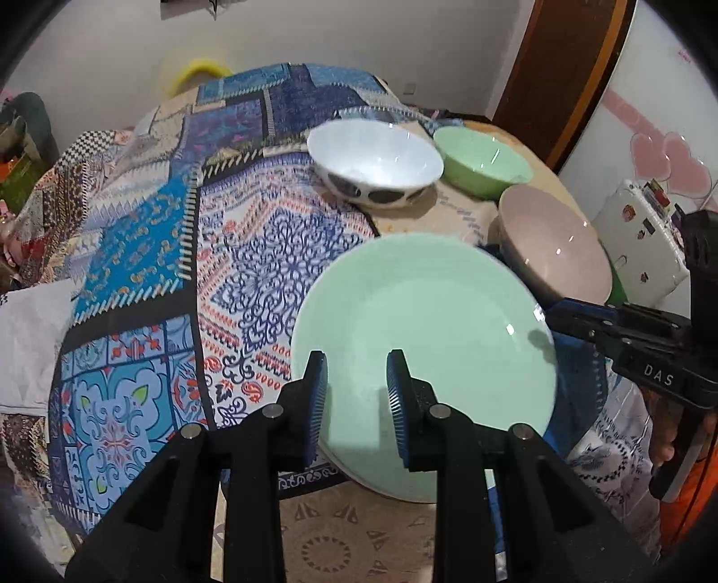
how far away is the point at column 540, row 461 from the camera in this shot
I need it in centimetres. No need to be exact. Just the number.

5

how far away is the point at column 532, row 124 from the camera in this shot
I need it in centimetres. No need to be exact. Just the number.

147

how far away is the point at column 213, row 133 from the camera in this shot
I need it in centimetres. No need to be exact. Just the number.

46

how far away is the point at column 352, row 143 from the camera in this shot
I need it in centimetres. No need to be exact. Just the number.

30

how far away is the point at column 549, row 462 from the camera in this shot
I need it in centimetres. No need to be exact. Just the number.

5

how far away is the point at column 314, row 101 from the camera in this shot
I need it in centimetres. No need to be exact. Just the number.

49

